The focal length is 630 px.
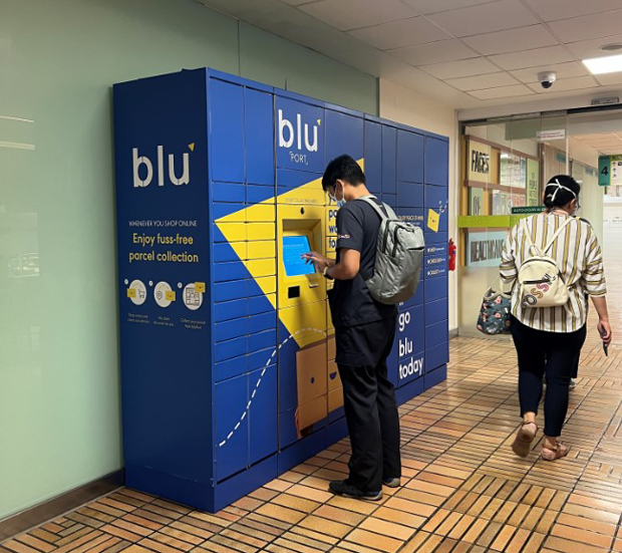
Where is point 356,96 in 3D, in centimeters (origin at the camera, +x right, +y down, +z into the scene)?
(40, -157, 557)

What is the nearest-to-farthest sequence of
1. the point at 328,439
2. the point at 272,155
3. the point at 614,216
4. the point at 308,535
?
the point at 308,535 → the point at 272,155 → the point at 328,439 → the point at 614,216

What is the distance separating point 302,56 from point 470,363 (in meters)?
3.29

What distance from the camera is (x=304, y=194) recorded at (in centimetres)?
356

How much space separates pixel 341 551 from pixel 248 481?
2.35 ft

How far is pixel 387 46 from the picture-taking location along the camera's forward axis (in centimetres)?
491

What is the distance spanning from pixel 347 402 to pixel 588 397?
8.81ft

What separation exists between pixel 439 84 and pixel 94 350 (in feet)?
14.8

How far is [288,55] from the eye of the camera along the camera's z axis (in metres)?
4.64

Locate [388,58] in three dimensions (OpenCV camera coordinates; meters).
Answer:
(0.64, -1.80, 5.26)

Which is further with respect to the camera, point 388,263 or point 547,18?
point 547,18

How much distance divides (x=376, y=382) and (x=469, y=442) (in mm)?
1157

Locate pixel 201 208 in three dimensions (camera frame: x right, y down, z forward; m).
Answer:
(-0.50, -0.31, 2.89)

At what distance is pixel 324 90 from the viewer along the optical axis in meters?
5.08

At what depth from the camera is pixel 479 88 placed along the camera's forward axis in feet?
21.2

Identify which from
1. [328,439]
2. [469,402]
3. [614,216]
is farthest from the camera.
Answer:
[614,216]

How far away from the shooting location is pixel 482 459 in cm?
368

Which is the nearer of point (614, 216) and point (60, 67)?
point (60, 67)

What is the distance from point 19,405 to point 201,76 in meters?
1.68

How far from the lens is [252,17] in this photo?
4109mm

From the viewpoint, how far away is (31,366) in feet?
9.47

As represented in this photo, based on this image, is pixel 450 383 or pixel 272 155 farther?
pixel 450 383

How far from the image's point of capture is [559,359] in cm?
348
